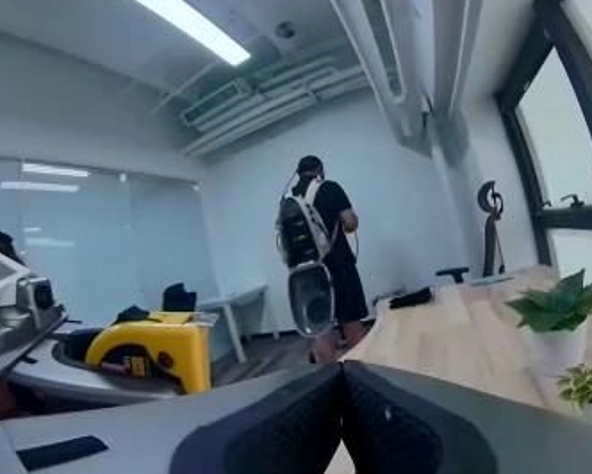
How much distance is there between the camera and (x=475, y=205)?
6.626 ft

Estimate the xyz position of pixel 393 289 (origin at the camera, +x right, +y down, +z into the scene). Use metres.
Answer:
(1.087, 0.604, 2.878)

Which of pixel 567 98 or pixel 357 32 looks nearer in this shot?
pixel 567 98

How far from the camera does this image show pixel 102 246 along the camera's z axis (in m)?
2.57

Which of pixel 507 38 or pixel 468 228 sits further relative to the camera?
pixel 468 228

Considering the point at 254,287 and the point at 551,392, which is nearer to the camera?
the point at 551,392

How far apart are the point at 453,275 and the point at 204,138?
337.7 cm

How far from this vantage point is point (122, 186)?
290.0cm

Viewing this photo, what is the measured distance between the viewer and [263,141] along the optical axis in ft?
11.75

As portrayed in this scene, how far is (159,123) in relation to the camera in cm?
336.3

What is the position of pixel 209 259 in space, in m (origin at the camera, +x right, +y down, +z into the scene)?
(-1.255, 0.321, 3.888)

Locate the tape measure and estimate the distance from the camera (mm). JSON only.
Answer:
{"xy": [152, 355], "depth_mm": 143}

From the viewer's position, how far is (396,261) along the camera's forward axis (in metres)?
2.85

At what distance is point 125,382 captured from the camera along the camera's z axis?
0.426 feet

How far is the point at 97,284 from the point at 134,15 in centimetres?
249.6

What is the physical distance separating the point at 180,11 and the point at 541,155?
2540mm

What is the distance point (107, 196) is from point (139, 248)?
0.67 m

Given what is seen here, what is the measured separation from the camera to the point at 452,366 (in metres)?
0.49
